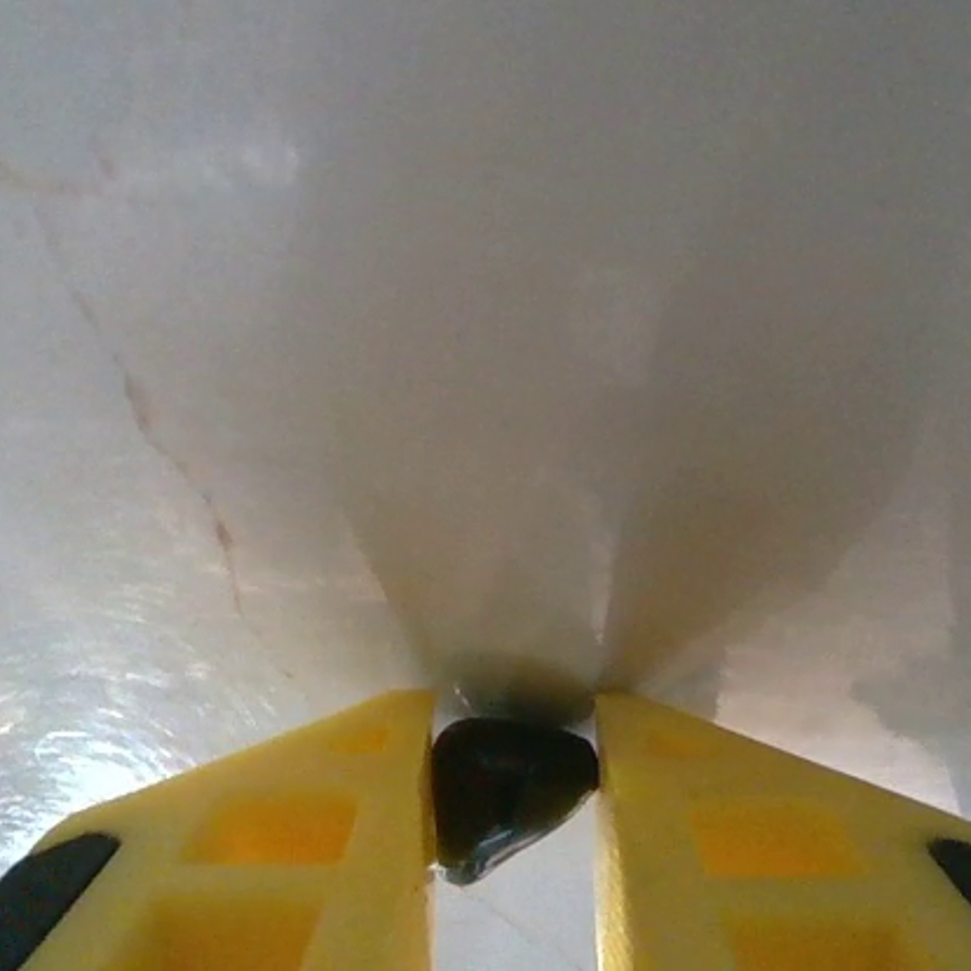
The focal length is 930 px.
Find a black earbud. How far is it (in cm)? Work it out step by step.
Location: (507, 784)
Edge pixels: (514, 718), (514, 854)
Size in the image = 854 - 718 = 136 px
Real size: about 1.3 cm
Depth = focal length * real size / size in the image = 930 * 1.3 / 136 = 8.9 cm
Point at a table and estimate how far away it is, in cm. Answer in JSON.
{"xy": [467, 198], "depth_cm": 5.3}
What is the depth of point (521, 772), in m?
0.09
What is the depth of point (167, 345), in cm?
6.4
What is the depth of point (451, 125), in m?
0.05
